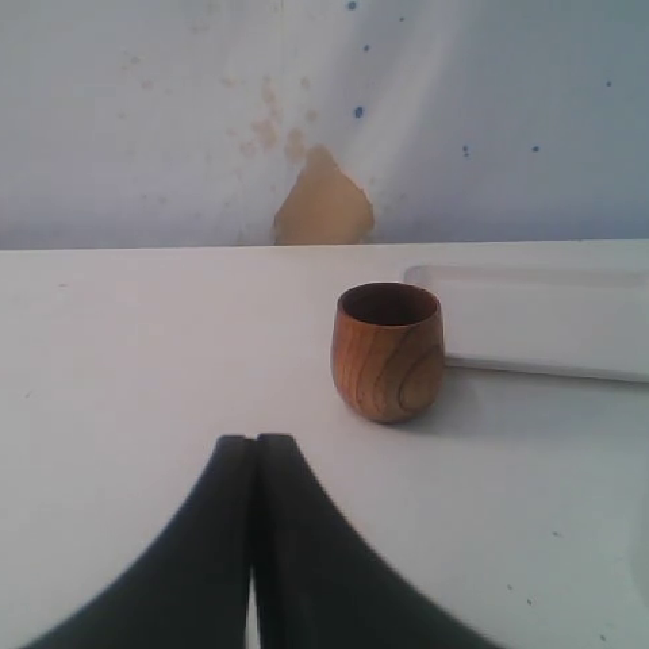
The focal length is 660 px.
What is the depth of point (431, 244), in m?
0.76
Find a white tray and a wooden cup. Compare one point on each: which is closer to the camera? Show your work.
White tray: at (545, 321), depth: about 55.7 cm
Wooden cup: at (388, 331), depth: about 39.7 cm
Depths: 39.7 < 55.7
Closer: wooden cup
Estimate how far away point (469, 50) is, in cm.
66.7
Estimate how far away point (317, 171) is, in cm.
73.4
